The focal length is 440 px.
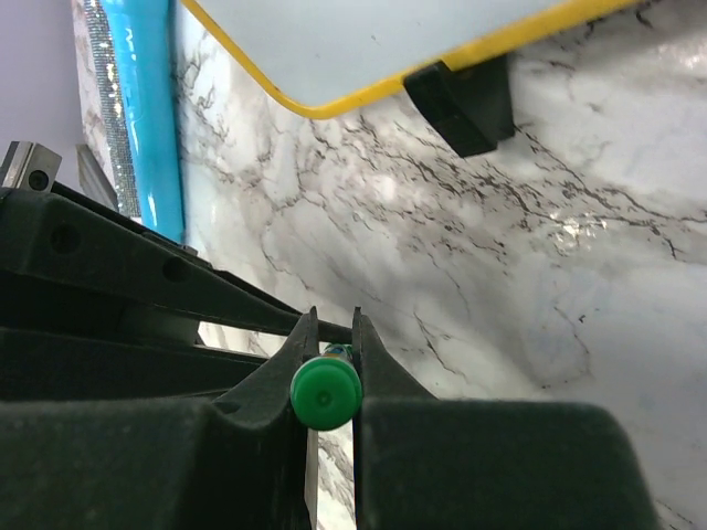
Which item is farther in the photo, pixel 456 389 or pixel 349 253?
pixel 349 253

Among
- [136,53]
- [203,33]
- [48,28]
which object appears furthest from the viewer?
[48,28]

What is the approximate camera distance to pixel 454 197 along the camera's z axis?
0.503ft

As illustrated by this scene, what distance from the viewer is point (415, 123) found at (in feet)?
0.525

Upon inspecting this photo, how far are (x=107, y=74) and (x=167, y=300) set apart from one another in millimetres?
287

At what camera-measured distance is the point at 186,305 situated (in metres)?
0.139

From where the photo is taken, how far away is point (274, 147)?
0.237 m

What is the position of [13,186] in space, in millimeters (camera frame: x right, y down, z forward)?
(-94, -22, 118)

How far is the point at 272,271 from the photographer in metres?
0.266

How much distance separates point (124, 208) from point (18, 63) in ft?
1.188

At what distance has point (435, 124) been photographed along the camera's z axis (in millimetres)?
121

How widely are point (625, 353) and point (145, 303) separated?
0.140 metres

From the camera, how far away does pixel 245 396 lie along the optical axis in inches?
3.15

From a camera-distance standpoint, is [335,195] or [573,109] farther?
[335,195]

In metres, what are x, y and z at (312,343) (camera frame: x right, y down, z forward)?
(-0.012, 0.020, 0.116)

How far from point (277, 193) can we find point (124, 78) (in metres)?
0.163

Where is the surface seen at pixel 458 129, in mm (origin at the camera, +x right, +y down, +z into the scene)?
(28, -38, 119)

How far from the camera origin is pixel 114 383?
0.405 ft

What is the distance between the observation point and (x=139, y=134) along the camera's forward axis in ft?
1.050

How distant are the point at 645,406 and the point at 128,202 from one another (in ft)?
1.264

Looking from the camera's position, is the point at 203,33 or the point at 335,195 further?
the point at 203,33

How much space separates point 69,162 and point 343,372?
757 mm

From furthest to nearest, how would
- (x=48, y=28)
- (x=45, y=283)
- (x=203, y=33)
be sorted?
(x=48, y=28), (x=203, y=33), (x=45, y=283)
